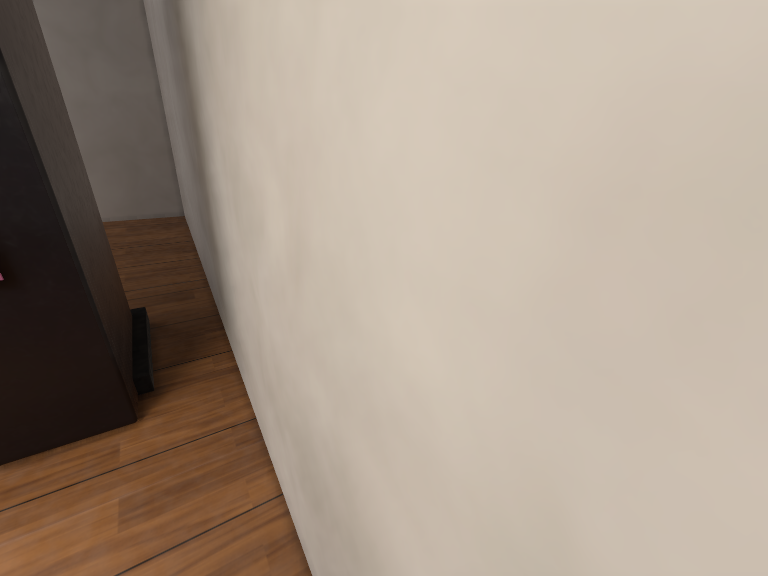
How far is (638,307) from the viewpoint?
15.1cm

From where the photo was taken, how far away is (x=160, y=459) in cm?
126.1

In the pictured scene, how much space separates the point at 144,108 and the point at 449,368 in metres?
3.633

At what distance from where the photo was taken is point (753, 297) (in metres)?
0.120

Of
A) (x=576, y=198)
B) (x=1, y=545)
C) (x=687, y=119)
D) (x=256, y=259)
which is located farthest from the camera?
(x=1, y=545)

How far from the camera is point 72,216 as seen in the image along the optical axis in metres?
1.069

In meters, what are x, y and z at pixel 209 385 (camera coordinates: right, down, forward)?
(-0.801, 0.448, 1.582)

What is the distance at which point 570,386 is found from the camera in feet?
0.611

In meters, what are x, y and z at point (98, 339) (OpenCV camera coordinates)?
(-0.957, 0.173, 1.156)

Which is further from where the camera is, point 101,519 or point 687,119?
point 101,519

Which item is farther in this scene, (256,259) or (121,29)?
(121,29)

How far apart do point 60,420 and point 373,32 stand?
1615 millimetres

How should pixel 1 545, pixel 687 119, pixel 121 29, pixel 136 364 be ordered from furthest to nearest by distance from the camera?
1. pixel 121 29
2. pixel 136 364
3. pixel 1 545
4. pixel 687 119

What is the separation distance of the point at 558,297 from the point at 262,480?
4.457 ft

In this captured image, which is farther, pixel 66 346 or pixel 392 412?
pixel 66 346

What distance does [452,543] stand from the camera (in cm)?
31.9

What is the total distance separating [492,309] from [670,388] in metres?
0.097

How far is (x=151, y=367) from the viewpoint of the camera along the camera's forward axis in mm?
1588

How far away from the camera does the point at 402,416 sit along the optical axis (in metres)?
0.354

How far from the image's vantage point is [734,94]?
11.5cm

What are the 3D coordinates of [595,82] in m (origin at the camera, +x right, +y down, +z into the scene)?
(0.091, -0.089, 0.149)

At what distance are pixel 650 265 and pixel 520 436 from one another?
5.27 inches

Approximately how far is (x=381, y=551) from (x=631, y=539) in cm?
41.1
